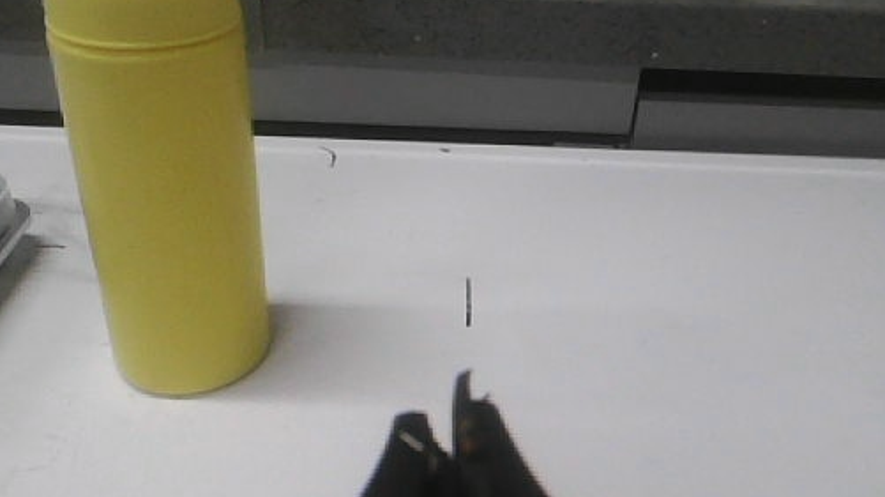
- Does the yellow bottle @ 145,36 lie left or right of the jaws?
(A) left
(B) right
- A
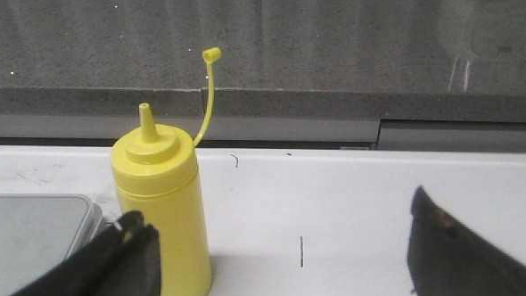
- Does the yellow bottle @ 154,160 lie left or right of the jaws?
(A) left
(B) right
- A
